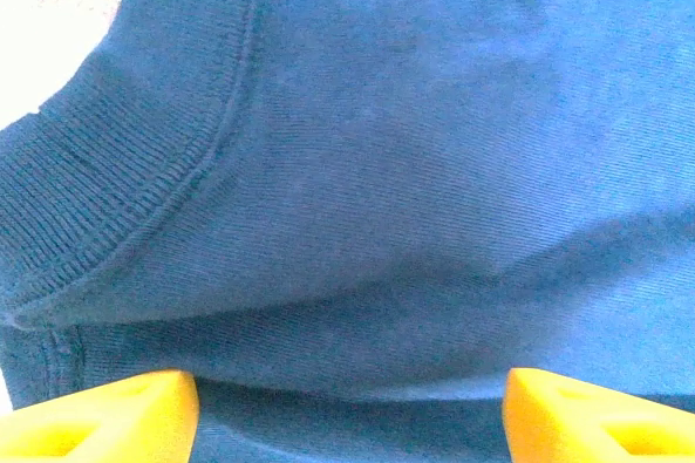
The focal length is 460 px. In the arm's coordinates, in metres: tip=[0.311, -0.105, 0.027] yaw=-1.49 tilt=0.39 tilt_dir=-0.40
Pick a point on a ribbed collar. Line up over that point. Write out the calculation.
Ribbed collar: pixel (103, 174)
Going straight down, the gripper lands at: (341, 373)
Offset right in the picture ~ -0.048 m
Offset up in the picture ~ 0.045 m
Picture right, in the arm's axes = (cos(yaw), sin(yaw)) = (cos(-1.49), sin(-1.49)) = (0.081, -0.997)
Picture up, in the arm's axes = (-sin(yaw), cos(yaw)) = (0.997, 0.081)
Move = offset right * picture right + offset up * picture up = -0.048 * (0.081, -0.997) + 0.045 * (0.997, 0.081) = (0.041, 0.052) m
New position = tip + move = (0.311, -0.105) + (0.041, 0.052) = (0.352, -0.053) m
Length of the move = sqrt(0.041**2 + 0.052**2) = 0.066 m
Lined up before moving (within 0.02 m)? 0.066 >= 0.02, so no
